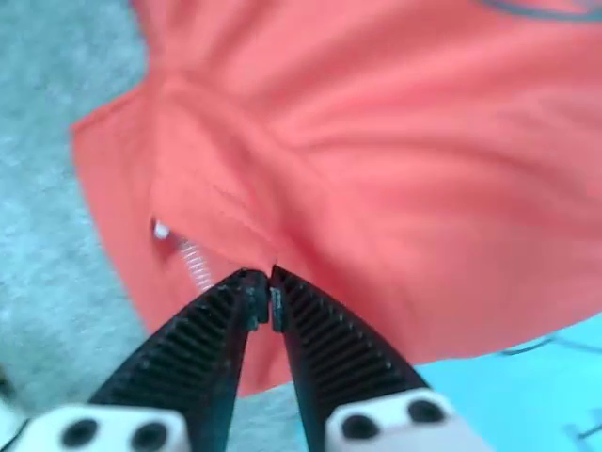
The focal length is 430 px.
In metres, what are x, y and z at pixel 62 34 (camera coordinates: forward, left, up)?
(0.134, 0.073, 0.058)

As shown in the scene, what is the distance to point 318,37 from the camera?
13.0 centimetres

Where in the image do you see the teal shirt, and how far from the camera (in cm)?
(527, 395), 19.3 cm

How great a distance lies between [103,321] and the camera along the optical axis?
7.20 inches

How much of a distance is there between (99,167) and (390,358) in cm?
11.6

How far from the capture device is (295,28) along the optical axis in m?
0.129

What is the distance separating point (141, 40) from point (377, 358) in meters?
0.117

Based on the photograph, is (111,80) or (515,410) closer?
(111,80)

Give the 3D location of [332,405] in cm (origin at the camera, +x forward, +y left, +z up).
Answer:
(8.3, -0.7, -3.6)

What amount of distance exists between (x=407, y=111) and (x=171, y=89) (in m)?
0.076

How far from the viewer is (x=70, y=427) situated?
0.072m

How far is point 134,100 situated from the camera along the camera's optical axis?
141 mm

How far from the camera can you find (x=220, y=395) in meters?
0.089

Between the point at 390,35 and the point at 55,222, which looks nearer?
the point at 390,35

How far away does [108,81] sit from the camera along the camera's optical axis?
5.56 inches

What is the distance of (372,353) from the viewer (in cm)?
9.5

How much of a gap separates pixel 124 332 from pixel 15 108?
98 millimetres

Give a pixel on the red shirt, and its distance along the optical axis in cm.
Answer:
[376, 141], 14.3 cm

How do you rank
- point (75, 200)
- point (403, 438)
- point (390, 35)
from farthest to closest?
point (75, 200), point (390, 35), point (403, 438)
